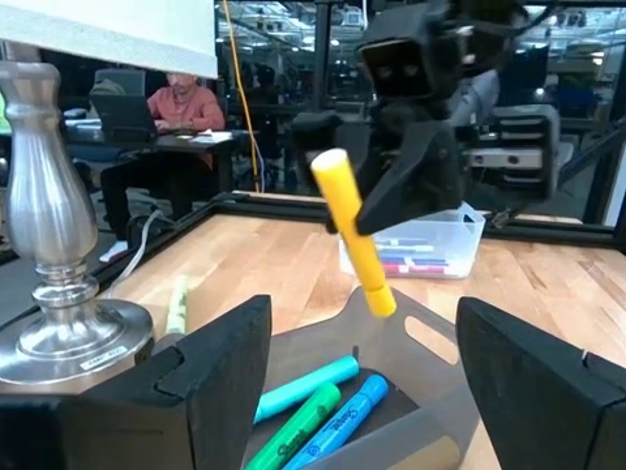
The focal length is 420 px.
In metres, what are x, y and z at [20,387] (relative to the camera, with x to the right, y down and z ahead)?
(-0.214, 0.111, 0.311)

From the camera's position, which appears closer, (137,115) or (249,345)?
(249,345)

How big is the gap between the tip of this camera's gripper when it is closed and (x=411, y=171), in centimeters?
14.5

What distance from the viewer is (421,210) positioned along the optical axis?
0.816 feet

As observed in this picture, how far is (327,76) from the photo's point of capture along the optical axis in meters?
1.29

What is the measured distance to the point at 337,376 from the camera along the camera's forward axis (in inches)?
13.55

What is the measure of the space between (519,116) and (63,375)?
36.6 cm

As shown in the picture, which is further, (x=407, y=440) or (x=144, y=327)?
(x=144, y=327)

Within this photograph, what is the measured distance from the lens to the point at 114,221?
2.47m

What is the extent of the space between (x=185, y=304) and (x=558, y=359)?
0.44 m

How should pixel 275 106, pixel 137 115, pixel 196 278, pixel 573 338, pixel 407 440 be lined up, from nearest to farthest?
1. pixel 407 440
2. pixel 573 338
3. pixel 196 278
4. pixel 137 115
5. pixel 275 106

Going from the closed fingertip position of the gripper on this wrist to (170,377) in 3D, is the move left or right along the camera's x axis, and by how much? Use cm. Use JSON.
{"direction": "left", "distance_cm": 3.4}

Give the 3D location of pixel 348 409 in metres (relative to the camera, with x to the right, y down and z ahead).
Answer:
(0.027, 0.129, 0.310)

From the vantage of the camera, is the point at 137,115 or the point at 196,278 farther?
the point at 137,115

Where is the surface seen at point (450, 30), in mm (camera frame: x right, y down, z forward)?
(87, -129, 264)

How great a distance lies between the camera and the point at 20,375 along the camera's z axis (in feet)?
1.03

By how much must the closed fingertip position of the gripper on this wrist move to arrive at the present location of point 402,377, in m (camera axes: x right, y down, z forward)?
(0.061, 0.099, 0.240)

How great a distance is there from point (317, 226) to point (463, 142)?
0.49 meters

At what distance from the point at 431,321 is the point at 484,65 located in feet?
0.61

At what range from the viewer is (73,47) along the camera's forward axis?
22.1 cm

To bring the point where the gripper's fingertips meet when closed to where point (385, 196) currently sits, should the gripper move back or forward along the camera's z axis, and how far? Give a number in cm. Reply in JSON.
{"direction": "forward", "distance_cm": 12.1}

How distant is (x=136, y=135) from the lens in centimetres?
203.3

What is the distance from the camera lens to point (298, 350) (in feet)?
1.16

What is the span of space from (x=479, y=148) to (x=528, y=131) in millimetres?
30

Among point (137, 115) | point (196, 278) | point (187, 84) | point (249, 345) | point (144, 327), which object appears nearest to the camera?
point (249, 345)

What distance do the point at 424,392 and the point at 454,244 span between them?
24.6cm

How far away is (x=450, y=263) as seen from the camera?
0.54m
